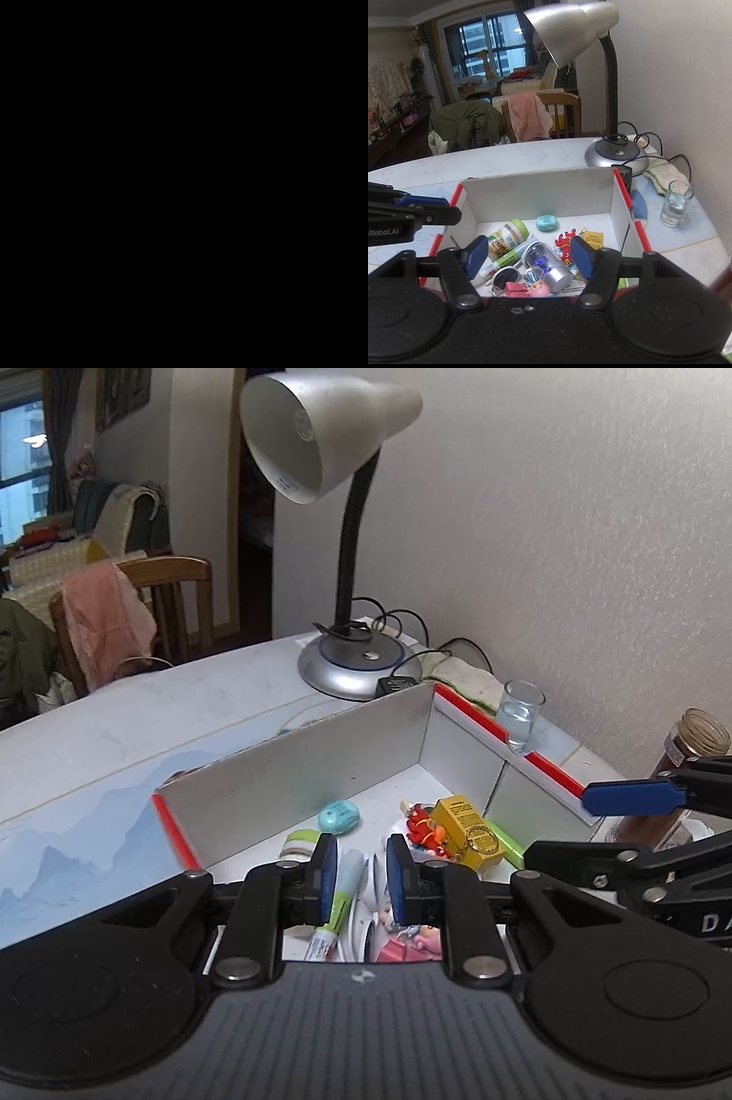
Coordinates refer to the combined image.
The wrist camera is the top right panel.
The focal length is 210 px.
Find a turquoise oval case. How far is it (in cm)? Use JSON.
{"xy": [546, 222], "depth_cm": 37.6}
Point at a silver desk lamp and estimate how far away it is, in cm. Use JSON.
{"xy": [617, 152], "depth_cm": 50.5}
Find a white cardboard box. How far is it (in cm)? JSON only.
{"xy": [535, 193], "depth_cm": 37.6}
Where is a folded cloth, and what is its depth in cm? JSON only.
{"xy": [666, 171], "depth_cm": 45.0}
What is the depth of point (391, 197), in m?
0.17
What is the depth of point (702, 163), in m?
0.41
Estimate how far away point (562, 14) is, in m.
0.25
